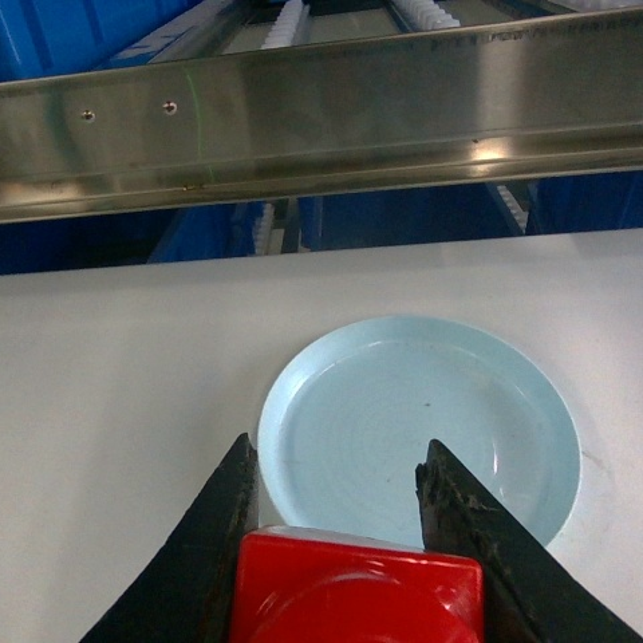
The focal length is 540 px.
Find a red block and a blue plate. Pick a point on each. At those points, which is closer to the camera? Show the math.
Red block: at (358, 590), depth ≈ 6.5 cm
Blue plate: at (419, 429), depth ≈ 33.5 cm
Comparison: 6.5 < 33.5
Closer: red block
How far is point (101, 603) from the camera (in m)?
0.290
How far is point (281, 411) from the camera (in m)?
0.349
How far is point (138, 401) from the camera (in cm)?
38.2
